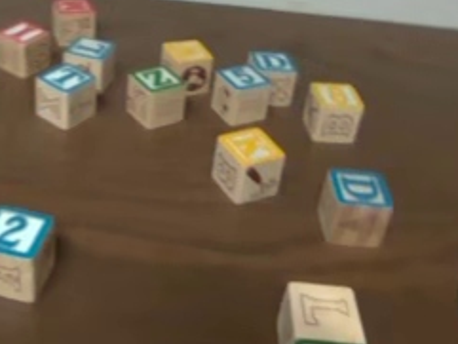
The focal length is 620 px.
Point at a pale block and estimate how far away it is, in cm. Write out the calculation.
Position in the image: (63, 84)
Edges: (65, 65), (65, 128)
Size in pixels = 128 − 65 = 63 px
Physical size ≈ 4.3 cm
Distance = focal length × physical size / size in pixels = 620 × 4.3 / 63 = 42.3 cm
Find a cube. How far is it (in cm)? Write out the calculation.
Position in the image: (249, 156)
Edges: (248, 130), (248, 200)
Size in pixels = 200 − 130 = 70 px
Physical size ≈ 4.2 cm
Distance = focal length × physical size / size in pixels = 620 × 4.2 / 70 = 37.2 cm
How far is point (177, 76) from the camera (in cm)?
42.3
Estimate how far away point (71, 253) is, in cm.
32.3
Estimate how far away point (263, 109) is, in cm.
43.6
